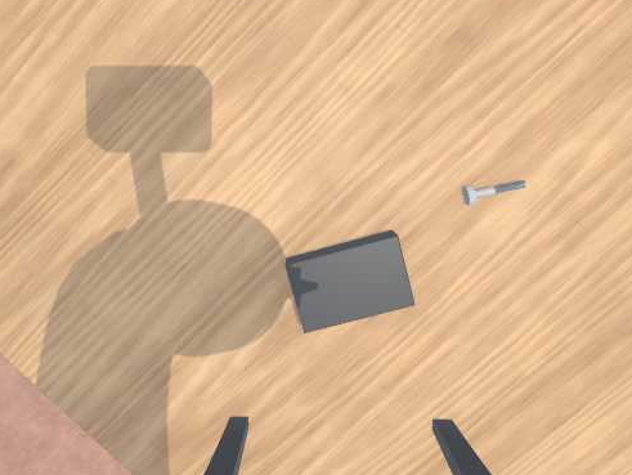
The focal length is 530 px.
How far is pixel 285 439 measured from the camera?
43.8 centimetres

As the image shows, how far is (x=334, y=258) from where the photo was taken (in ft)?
1.267

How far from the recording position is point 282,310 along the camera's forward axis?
0.422 m

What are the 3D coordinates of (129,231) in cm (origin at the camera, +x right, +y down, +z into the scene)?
(-14.7, -0.5, 41.0)

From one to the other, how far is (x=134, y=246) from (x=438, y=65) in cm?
26.9

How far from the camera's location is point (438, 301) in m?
0.423

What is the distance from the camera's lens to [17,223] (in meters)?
0.407

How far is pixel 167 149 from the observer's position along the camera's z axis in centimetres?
40.1

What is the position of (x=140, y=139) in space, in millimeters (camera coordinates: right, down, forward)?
(-134, -75, 399)

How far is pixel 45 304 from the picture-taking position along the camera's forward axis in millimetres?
417

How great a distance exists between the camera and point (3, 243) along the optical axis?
0.409m

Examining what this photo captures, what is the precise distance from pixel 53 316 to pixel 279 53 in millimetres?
275

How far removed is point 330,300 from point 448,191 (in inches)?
4.86

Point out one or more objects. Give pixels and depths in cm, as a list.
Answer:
- bolt (474, 195): 39.7 cm
- box (349, 281): 38.9 cm
